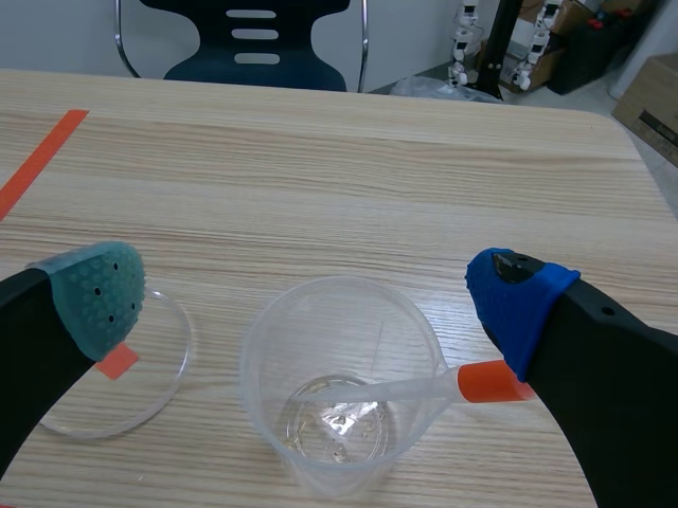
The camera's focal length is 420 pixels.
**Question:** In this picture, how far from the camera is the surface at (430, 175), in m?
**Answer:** 0.349 m

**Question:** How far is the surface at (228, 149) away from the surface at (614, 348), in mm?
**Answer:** 343 mm

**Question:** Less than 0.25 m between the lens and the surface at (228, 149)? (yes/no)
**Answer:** no

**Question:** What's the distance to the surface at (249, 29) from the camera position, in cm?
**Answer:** 95.0 cm

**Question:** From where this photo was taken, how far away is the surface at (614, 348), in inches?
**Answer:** 2.8 in

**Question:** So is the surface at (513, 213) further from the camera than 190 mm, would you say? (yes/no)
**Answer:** yes

